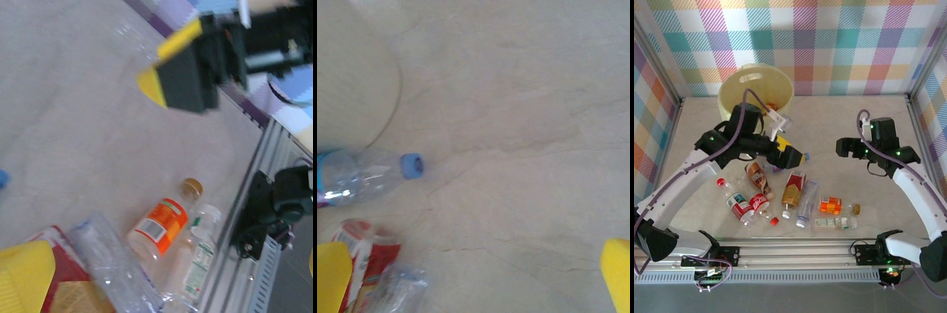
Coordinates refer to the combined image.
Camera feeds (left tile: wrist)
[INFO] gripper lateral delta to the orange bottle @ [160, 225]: left 2.7 centimeters
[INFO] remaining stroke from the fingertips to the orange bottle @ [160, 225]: 21.6 centimeters
